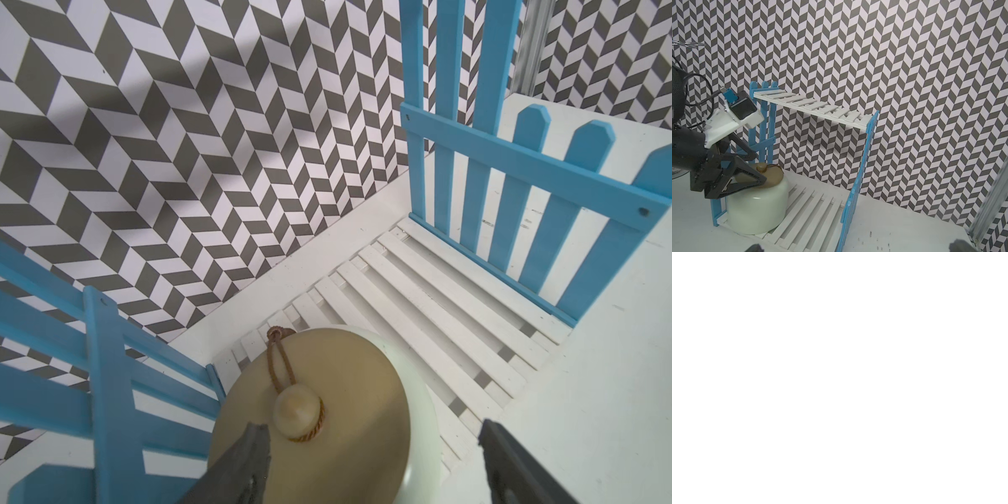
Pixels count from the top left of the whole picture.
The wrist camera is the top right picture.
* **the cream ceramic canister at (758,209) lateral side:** left
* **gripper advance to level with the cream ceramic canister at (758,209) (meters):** 0.224
